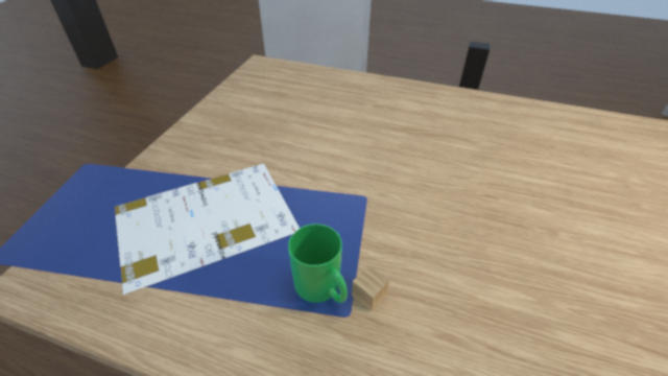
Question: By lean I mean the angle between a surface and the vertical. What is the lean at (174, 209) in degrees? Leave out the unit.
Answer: 90

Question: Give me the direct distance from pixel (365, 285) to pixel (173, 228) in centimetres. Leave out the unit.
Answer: 36.8

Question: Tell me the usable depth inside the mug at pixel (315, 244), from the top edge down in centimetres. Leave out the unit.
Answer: 9.4

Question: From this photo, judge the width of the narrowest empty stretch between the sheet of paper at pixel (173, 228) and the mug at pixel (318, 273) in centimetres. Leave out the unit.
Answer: 7.5

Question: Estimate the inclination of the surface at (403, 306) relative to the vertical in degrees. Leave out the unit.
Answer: 90

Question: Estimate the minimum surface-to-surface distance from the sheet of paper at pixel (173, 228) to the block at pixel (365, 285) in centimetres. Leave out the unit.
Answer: 15.3

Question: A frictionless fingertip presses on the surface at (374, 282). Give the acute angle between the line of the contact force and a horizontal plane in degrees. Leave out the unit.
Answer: 90

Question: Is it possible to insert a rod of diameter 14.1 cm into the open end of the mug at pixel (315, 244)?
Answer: no

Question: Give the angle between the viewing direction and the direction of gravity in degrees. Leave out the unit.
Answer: 47

